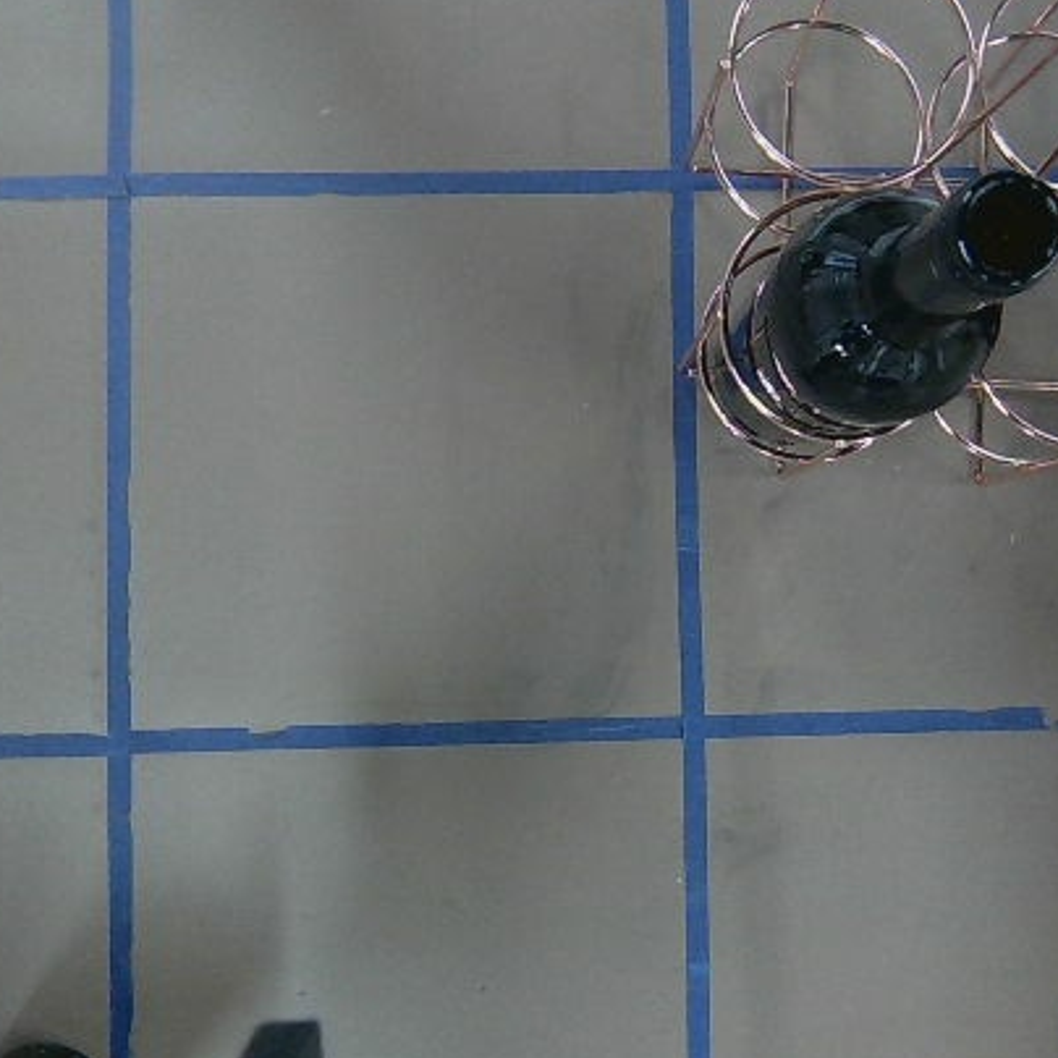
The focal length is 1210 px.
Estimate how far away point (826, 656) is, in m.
0.53
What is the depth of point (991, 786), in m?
0.53
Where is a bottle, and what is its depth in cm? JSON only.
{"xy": [870, 323], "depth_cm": 34.6}
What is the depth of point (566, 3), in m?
0.53
